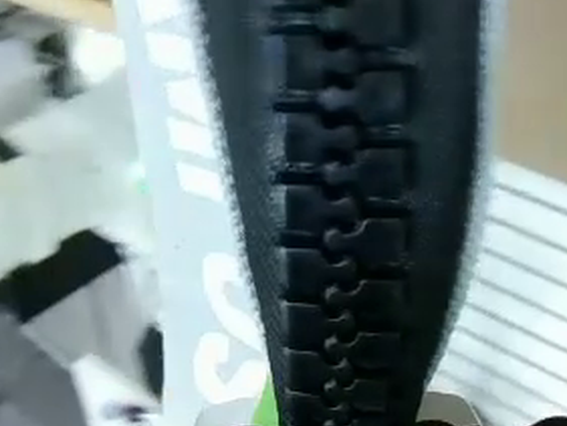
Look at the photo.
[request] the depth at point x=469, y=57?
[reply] About 2.6 inches.
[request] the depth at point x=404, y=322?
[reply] About 3.1 inches.
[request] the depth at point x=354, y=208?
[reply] About 2.8 inches.
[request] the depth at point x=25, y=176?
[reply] About 22.4 inches.
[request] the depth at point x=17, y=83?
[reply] About 86.0 inches.
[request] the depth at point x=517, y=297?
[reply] About 21.6 inches.
